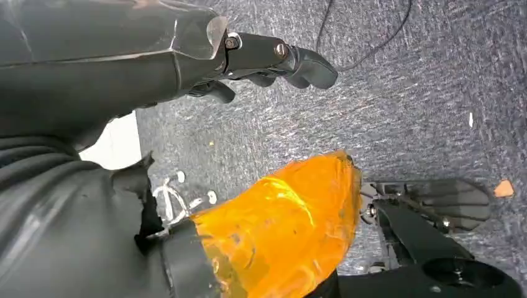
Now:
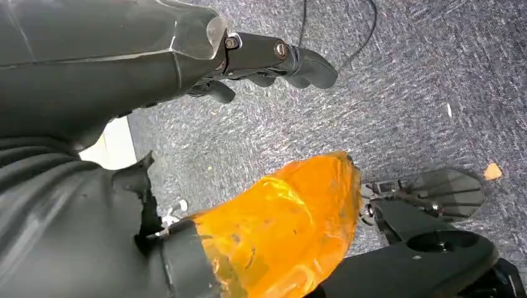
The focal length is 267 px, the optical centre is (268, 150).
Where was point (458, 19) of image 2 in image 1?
[500, 23]
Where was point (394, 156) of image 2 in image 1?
[404, 159]
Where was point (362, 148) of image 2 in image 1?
[371, 145]
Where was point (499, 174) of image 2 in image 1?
[510, 192]
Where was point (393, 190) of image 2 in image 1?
[398, 193]
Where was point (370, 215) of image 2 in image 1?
[371, 214]
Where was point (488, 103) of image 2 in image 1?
[514, 119]
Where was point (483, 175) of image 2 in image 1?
[493, 191]
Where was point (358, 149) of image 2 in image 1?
[368, 146]
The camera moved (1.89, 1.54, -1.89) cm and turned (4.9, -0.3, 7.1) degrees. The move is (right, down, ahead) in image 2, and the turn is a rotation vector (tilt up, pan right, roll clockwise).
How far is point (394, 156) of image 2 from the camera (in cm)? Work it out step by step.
In image 1: (404, 159)
Lens distortion: small
With the camera's turn undone = (404, 159) rotated by (-4.9, 0.3, -7.1) degrees = (408, 165)
Disparity in x = 408 - 394 = 14 px
Pixels from centre = 408 - 268 = 140 px
Depth = (focal length * move right - pixels from centre * move ahead) / disparity = (267 * 1.89 - 140 * (-1.89)) / 14 = (504.63 - (-264.6)) / 14 = 769.23 / 14 = 54.9 cm
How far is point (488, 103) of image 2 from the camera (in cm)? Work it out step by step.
In image 1: (514, 119)
Lens distortion: small
With the camera's turn undone = (514, 119) rotated by (-4.9, 0.3, -7.1) degrees = (510, 112)
Disparity in x = 510 - 488 = 22 px
Pixels from centre = 510 - 268 = 242 px
Depth = (focal length * move right - pixels from centre * move ahead) / disparity = (267 * 1.89 - 242 * (-1.89)) / 22 = (504.63 - (-457.38)) / 22 = 962.01 / 22 = 43.7 cm
